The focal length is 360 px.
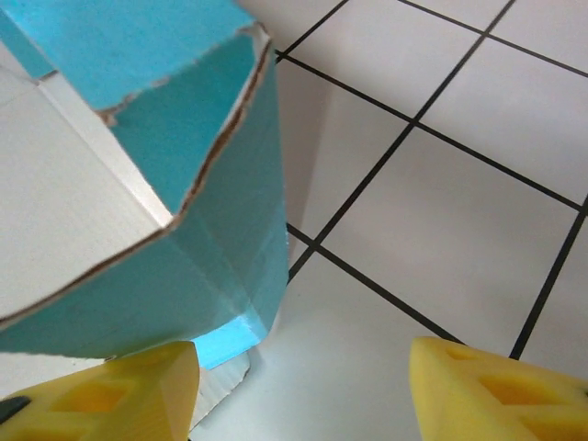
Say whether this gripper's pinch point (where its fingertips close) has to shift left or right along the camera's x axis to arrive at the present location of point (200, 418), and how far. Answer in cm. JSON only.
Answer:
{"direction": "left", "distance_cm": 4.0}

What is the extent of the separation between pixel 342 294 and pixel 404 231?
4.7 cm

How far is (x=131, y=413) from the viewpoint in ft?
0.199

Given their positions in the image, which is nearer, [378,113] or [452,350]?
[452,350]

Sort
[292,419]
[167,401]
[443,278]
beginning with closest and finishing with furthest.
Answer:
[167,401] → [292,419] → [443,278]

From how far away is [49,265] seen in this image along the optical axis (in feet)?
0.588

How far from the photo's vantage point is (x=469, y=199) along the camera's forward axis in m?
0.191

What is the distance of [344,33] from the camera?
0.254 metres

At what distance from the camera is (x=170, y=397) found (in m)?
0.076

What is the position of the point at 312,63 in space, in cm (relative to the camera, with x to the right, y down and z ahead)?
(1.3, -10.7, 24.0)

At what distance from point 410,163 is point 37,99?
23.6 centimetres

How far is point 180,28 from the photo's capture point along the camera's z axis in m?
0.044

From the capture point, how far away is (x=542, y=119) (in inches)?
8.44

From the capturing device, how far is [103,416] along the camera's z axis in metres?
0.059

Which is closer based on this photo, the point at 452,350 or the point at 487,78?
the point at 452,350

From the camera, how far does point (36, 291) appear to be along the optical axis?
0.173 metres

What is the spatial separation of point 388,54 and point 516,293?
16.9 centimetres

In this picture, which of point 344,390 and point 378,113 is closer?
point 344,390

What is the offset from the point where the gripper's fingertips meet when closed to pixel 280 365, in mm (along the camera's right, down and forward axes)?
(-8, 26, 63)

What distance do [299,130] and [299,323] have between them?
11.3 cm

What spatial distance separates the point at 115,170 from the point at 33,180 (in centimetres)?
4.6

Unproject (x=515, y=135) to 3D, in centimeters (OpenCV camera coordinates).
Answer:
(12.9, -5.2, 21.0)

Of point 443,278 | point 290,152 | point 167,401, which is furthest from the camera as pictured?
point 290,152

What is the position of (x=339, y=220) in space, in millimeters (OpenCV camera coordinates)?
(24, -2, 187)

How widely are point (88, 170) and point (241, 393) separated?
14.9 centimetres

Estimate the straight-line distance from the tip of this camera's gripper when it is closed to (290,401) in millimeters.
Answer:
69

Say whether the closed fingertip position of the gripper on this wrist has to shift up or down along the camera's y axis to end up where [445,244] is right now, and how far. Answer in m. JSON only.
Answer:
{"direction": "up", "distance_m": 0.024}
